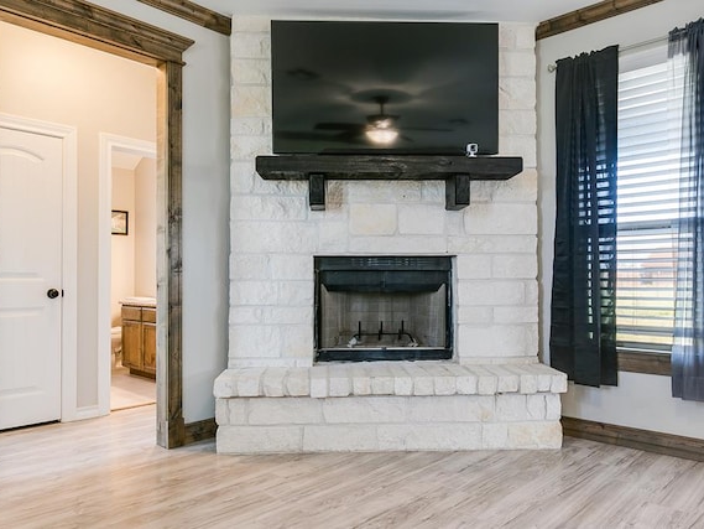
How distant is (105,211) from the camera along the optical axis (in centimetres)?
381

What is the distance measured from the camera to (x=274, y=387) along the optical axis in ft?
8.94

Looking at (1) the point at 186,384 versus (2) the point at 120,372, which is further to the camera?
(2) the point at 120,372

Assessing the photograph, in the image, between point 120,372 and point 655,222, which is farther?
point 120,372

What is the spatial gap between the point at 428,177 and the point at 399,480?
1.68 meters

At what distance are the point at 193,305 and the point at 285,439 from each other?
97cm

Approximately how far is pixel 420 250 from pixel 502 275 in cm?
55

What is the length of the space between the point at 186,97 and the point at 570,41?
7.88 ft

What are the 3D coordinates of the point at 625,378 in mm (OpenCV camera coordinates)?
(1591, 662, 2902)

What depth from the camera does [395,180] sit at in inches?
122

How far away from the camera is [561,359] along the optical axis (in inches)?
121

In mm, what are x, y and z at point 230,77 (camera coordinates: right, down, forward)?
(-755, -1165, 3143)

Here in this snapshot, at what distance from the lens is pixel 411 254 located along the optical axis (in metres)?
3.16

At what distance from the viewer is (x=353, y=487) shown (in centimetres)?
231

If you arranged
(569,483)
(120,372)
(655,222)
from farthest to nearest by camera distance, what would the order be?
(120,372) → (655,222) → (569,483)

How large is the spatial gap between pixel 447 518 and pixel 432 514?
0.06 meters

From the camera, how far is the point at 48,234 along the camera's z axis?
3529 millimetres

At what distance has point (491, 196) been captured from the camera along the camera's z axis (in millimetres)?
3160

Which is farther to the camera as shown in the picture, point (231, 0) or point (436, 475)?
point (231, 0)

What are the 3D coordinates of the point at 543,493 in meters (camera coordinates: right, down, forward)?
(0.85, 1.02, 2.23)

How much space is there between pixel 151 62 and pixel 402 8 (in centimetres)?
152

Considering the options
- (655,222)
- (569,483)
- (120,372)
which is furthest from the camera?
(120,372)

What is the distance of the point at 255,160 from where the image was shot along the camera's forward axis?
295cm
